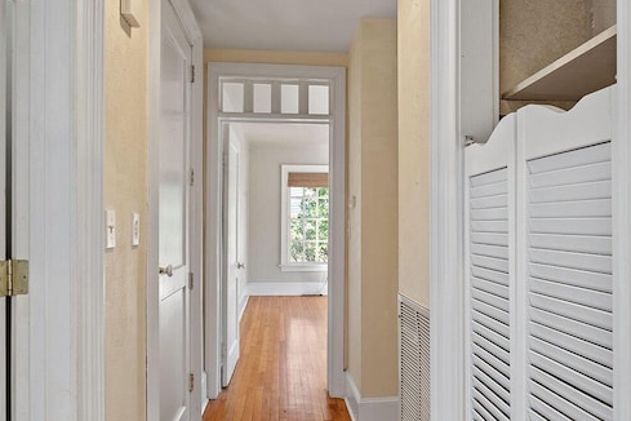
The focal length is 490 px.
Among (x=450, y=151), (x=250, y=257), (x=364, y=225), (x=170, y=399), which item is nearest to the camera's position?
(x=450, y=151)

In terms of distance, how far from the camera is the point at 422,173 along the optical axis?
5.74ft

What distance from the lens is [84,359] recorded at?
1.31 metres

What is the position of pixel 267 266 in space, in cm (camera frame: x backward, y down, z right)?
(-821, 94, -79)

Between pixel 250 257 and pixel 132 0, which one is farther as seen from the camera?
pixel 250 257

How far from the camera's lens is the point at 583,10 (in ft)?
4.56

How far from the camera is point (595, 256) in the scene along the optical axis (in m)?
0.79

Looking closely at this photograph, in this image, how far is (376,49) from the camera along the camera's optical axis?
302 cm

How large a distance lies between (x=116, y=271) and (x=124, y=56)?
73cm

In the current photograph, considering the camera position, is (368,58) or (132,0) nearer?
(132,0)

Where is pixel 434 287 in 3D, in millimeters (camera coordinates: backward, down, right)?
(-1519, 239, 370)

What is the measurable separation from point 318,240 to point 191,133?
17.6ft

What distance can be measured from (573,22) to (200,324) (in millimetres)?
2665

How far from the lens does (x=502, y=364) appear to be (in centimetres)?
115

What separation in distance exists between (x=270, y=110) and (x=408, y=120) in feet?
6.11

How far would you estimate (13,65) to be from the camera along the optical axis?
1.26 m

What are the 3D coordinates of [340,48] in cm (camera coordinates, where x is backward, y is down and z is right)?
(-344, -112, 17)

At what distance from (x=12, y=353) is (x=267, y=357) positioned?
11.2 feet

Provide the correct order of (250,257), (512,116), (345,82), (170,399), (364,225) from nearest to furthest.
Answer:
(512,116) → (170,399) → (364,225) → (345,82) → (250,257)

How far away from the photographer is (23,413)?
1237 millimetres

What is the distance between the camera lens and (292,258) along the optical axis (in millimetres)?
8271

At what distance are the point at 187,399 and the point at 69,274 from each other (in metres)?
1.90

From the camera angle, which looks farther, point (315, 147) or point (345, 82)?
point (315, 147)
